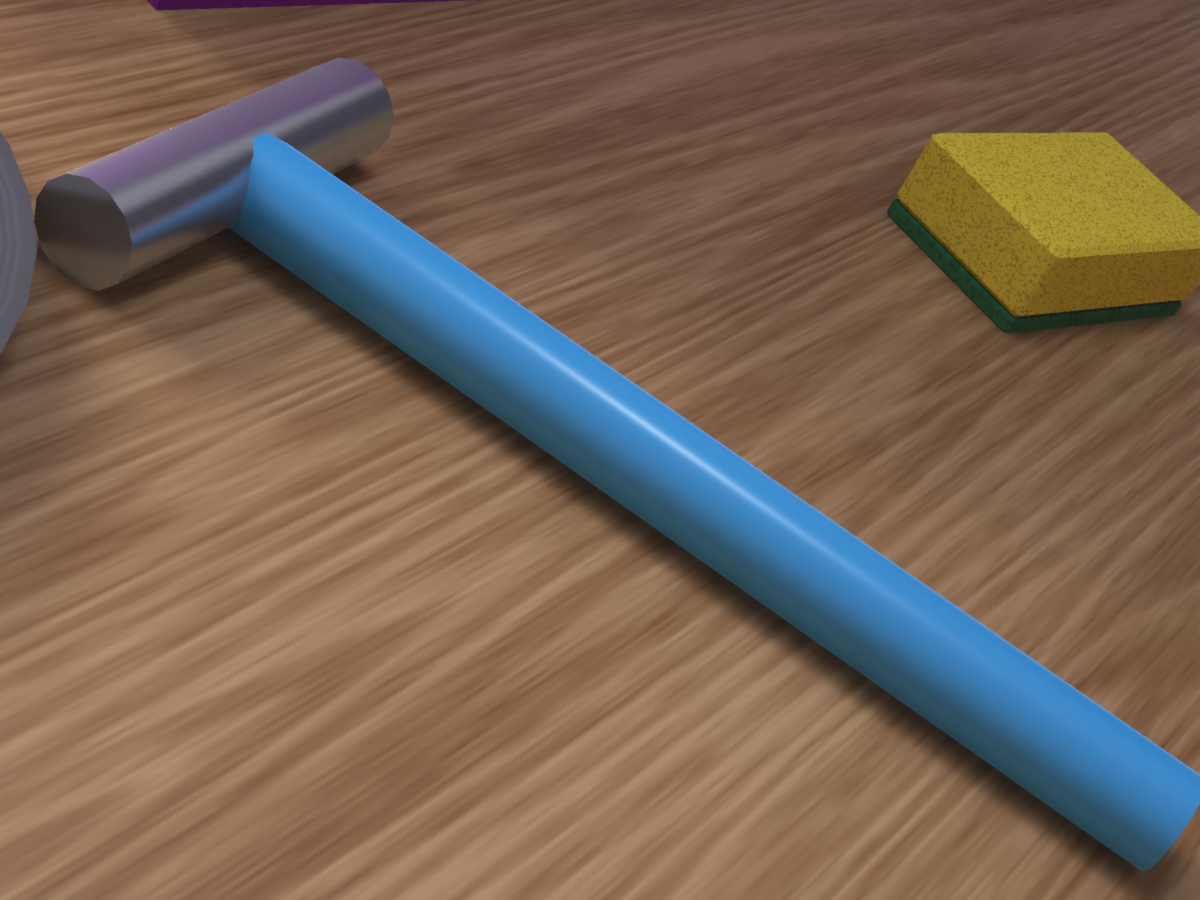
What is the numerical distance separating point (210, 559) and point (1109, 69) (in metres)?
0.556

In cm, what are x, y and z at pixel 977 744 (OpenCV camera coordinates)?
(8.4, 6.5, 45.3)

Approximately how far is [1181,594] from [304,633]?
0.861 feet

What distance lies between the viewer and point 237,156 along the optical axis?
480mm

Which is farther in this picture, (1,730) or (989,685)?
(989,685)

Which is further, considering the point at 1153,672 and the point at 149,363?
the point at 1153,672

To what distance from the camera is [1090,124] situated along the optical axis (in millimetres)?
793

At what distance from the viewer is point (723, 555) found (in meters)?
0.462

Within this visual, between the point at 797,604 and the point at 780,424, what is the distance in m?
0.088

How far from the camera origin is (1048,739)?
1.462 ft

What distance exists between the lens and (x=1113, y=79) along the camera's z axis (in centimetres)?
84.2

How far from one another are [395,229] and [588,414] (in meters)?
0.065

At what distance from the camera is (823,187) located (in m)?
0.654

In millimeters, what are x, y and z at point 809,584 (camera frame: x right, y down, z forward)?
(47, 30, 456)

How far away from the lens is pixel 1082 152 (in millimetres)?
677

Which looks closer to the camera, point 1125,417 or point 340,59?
point 340,59

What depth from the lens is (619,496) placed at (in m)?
0.470
